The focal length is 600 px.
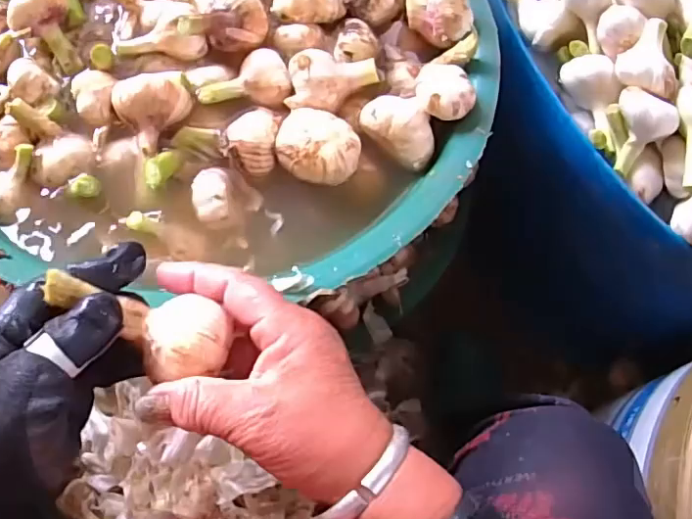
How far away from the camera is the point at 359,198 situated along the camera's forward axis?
0.471 m

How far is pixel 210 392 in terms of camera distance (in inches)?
9.72

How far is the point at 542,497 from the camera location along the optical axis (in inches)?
11.31

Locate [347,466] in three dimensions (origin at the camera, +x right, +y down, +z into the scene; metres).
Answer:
(0.003, 0.084, 0.238)

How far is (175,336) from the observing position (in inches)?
10.38

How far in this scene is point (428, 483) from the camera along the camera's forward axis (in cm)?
24.4

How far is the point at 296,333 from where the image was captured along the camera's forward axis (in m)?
0.259

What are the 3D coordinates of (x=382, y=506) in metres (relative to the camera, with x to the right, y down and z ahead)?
(0.019, 0.101, 0.238)

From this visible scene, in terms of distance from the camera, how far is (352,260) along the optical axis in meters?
0.415

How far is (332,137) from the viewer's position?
1.439 feet

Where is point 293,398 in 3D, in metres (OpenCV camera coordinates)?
(-0.021, 0.056, 0.241)

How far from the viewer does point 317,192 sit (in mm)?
458
